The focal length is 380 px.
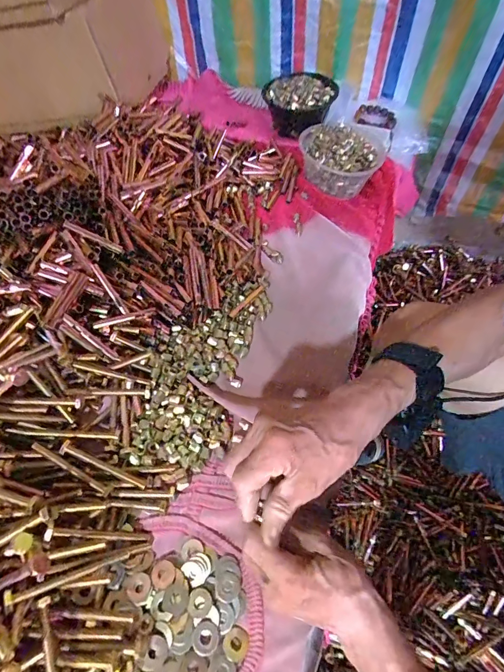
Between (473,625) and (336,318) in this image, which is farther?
(473,625)

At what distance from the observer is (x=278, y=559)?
32.7 cm

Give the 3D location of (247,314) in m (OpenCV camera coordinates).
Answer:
(-0.007, -0.034, 0.585)

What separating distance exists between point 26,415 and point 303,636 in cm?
38.1

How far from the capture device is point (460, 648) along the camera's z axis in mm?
656

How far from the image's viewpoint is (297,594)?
0.316 m

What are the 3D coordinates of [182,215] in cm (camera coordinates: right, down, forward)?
(-11.9, -20.7, 64.8)

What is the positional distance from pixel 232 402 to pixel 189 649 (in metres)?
0.253

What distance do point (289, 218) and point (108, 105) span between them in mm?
419

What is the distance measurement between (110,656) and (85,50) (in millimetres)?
1146

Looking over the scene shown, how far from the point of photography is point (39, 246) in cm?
52.3

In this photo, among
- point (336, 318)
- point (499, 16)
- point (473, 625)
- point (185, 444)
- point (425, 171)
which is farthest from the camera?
point (425, 171)

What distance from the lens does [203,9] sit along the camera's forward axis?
85.5 centimetres

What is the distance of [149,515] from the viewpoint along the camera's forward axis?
0.422 metres

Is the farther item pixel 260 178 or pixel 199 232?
pixel 260 178

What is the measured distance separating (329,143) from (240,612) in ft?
2.460

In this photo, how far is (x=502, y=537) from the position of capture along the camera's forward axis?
0.723m

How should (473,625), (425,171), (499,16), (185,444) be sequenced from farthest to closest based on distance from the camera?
(425,171) → (499,16) → (473,625) → (185,444)

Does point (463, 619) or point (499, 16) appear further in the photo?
point (499, 16)

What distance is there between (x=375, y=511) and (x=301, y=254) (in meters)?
0.541

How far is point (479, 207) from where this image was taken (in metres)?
1.050

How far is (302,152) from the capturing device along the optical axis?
746mm

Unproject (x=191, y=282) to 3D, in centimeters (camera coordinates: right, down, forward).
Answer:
(-9.2, -8.2, 57.3)
